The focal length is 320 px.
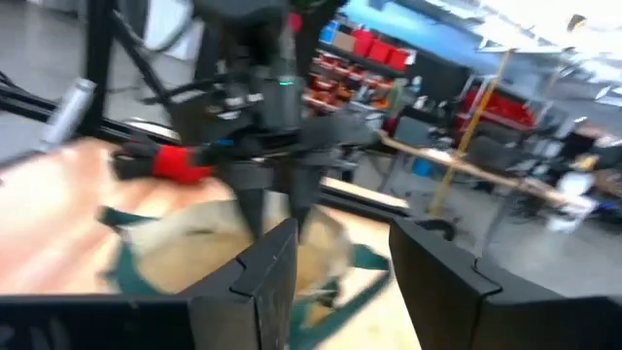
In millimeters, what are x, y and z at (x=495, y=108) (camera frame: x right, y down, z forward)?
(2260, -856, 3863)

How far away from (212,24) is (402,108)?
222.7 cm

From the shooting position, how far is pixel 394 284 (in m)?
0.502

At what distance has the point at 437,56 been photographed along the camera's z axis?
14.215 feet

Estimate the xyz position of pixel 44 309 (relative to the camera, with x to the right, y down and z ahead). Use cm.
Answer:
(-3.0, 1.5, 3.5)

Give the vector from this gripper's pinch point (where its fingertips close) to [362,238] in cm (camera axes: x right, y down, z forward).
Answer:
(8.4, 10.0, 49.9)

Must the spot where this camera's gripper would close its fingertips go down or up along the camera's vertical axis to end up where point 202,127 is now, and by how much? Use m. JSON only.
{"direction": "up", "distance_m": 0.053}

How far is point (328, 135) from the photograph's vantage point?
21.4cm

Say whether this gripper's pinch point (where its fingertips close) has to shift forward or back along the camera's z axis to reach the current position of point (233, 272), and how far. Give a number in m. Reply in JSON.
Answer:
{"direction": "back", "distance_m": 0.043}

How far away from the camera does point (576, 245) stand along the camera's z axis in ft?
13.326

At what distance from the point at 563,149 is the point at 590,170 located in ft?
1.536

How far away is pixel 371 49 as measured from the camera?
2.198 meters

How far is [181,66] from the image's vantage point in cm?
471.3

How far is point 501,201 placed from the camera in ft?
9.268

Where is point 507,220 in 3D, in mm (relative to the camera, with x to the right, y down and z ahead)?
(1777, 391, 2839)

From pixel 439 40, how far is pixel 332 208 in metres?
4.641

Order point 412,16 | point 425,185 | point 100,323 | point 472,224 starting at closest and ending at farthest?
point 100,323 → point 472,224 → point 425,185 → point 412,16

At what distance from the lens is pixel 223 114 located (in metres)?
0.214

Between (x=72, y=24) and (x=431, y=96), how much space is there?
4.982 m

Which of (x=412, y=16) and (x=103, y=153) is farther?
(x=412, y=16)

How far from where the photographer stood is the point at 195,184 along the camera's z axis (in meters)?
0.581

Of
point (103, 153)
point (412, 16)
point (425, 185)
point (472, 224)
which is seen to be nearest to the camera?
point (103, 153)

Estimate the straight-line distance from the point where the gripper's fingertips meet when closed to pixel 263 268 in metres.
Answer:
0.046

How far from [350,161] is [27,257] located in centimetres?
216.6

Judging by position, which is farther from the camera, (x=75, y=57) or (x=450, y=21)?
(x=450, y=21)

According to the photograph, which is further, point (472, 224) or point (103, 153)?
point (472, 224)

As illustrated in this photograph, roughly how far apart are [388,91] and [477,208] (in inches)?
87.69
